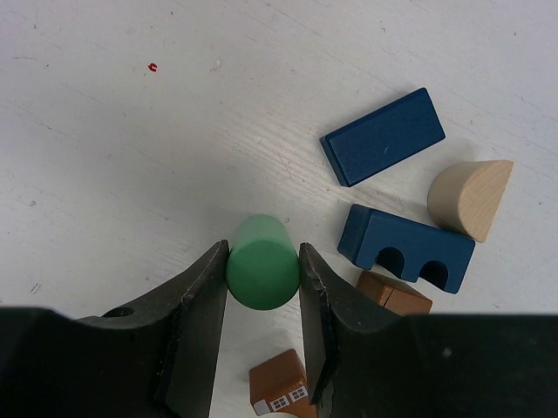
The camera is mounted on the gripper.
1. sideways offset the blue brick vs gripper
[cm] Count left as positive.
-5.9
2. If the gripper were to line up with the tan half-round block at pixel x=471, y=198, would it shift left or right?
right
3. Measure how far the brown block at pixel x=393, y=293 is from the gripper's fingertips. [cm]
7.0
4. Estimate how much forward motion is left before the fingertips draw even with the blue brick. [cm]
6.1
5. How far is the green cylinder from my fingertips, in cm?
1.9
